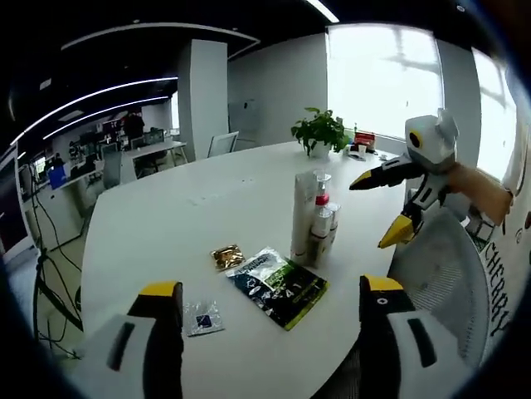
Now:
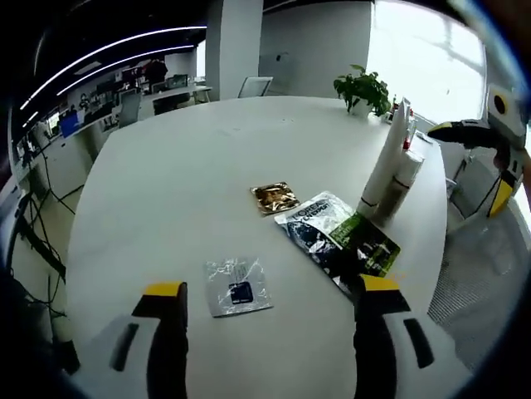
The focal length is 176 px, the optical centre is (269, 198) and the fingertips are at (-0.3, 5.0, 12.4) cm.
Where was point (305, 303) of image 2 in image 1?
[246, 329]
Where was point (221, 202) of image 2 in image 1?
[190, 264]
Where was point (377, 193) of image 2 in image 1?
[300, 245]
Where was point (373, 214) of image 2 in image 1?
[304, 261]
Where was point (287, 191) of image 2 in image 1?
[237, 251]
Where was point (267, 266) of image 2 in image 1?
[220, 306]
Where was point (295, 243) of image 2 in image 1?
[240, 290]
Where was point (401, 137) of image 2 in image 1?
[307, 199]
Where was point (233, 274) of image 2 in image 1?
[199, 310]
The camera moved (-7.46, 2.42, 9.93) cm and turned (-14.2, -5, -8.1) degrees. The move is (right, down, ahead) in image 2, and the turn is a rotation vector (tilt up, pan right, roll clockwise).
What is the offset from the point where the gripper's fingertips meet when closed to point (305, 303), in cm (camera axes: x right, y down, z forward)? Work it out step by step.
Match in image 1: (246, 329)
Lens distortion: too large to triangulate
Estimated depth ~ 15.1 cm
Right of the camera ~ 3.7 cm
Down from the camera ~ 10.6 cm
From the fingertips = (right, down, depth) - fingertips = (3.7, 10.6, 15.1) - (-0.3, 5.0, 12.4) = (4.0, 5.6, 2.7) cm
Between the fingers? no
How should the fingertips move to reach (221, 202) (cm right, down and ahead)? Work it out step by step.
Match in image 1: (190, 264)
Lens distortion: too large to triangulate
Estimated depth ~ 25.5 cm
Right of the camera ~ -7.1 cm
Down from the camera ~ 0.5 cm
From the fingertips = (right, down, depth) - fingertips = (-7.1, 0.5, 25.5) - (-0.3, 5.0, 12.4) = (-6.8, -4.5, 13.1) cm
Between the fingers? no
